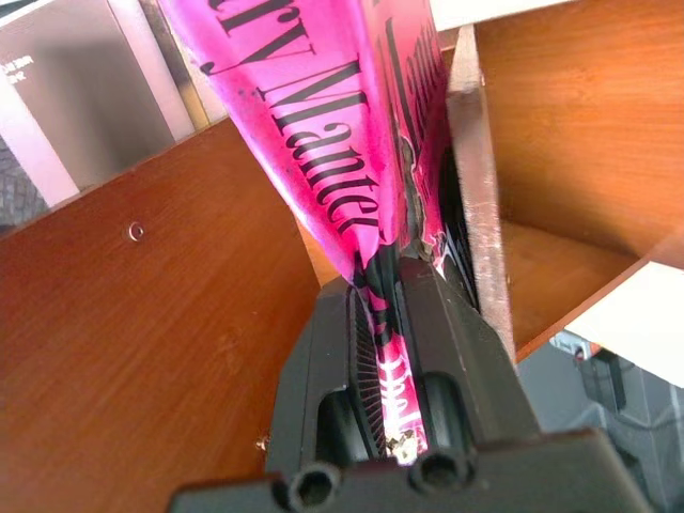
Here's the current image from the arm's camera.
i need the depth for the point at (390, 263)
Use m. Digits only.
0.085
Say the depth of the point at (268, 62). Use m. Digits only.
0.064
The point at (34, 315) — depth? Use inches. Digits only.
7.5
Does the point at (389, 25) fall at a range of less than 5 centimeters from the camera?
No.
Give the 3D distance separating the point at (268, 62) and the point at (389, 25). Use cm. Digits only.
2.6
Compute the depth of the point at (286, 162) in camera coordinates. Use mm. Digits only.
73
